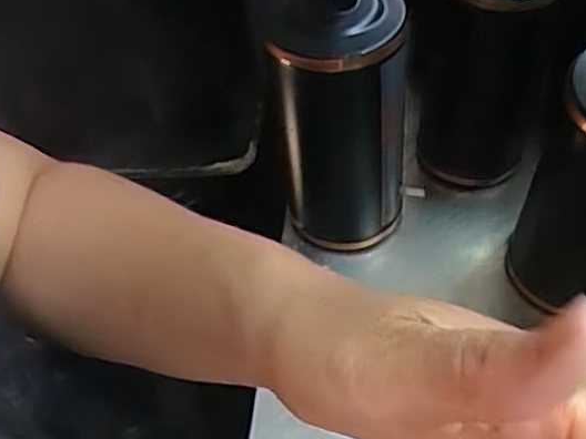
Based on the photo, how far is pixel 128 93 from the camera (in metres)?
0.589

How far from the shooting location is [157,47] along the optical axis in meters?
0.553

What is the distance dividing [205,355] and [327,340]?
3.66 inches

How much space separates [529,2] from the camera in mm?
370

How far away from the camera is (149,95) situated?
1.924 ft

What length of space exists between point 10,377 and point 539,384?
22.1cm

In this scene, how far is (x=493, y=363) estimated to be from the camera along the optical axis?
140mm

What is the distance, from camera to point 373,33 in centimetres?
35.3

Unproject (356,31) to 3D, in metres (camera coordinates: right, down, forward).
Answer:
(0.034, -0.101, 0.353)

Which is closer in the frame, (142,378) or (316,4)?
(316,4)

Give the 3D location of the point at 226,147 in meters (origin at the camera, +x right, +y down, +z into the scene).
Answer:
(-0.060, -0.067, 0.628)

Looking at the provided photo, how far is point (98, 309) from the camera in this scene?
0.283 m

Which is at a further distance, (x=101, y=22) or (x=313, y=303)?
(x=101, y=22)

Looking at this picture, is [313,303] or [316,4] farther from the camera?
[316,4]

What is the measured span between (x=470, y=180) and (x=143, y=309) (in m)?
0.315

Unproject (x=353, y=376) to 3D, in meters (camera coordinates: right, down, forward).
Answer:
(0.015, 0.038, 0.165)

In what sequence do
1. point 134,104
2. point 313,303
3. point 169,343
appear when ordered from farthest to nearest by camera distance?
point 134,104, point 169,343, point 313,303

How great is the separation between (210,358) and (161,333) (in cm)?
2.5

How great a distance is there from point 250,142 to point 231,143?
0.018 metres

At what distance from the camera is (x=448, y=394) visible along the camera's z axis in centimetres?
14.8

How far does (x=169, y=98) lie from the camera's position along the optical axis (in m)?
0.589

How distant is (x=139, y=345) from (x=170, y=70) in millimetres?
345

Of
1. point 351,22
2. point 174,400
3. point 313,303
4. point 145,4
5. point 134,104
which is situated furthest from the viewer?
point 134,104
